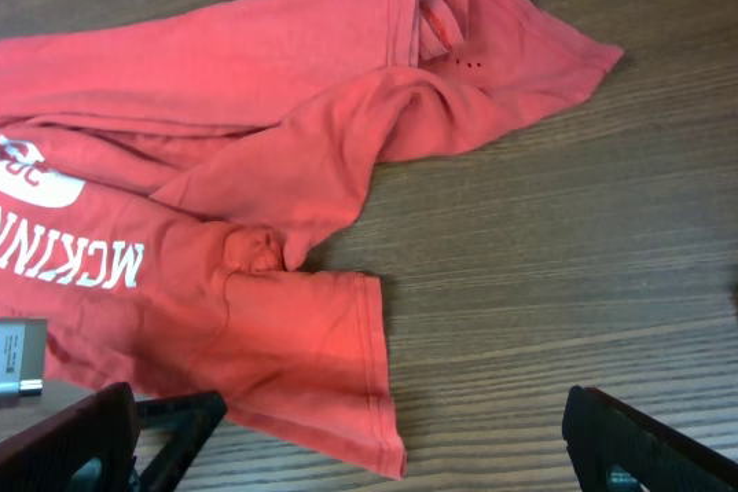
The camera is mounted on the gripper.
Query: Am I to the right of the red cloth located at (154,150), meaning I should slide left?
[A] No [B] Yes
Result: B
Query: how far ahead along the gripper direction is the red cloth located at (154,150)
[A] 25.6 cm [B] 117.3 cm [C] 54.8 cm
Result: A
